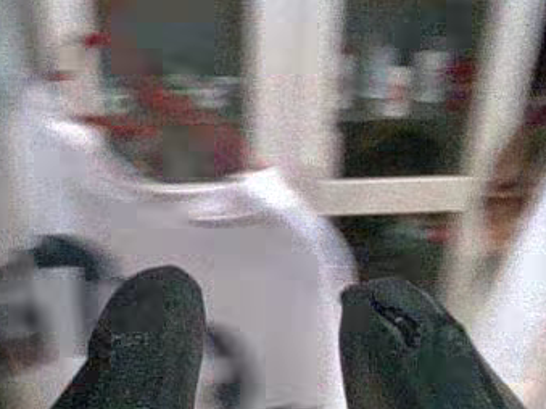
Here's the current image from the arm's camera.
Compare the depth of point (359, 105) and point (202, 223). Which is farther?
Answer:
I think point (359, 105).
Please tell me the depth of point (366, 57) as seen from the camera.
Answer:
103.0 cm.
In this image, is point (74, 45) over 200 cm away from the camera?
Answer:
No
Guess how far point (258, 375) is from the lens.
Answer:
Depth: 41.3 cm.
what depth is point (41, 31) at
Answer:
Approximately 96.0 cm.
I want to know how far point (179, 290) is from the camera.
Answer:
Somewhere near 8.8 cm.
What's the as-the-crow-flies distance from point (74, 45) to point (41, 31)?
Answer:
It's about 7.0 cm.
